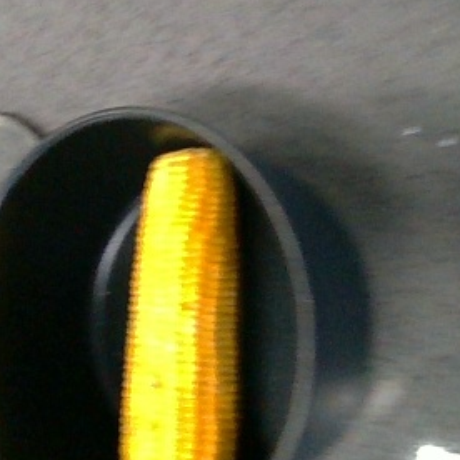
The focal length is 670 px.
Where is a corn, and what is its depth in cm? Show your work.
Location: (179, 379)
Opposite edges: (129, 326), (237, 326)
Size in the image = 237 − 129 = 108 px
True size ≈ 4.6 cm
Depth = focal length × true size ÷ size in the image = 670 × 4.6 ÷ 108 = 28.5 cm
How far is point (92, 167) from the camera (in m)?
0.315
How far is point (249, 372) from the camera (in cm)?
30.0
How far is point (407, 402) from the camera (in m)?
0.266
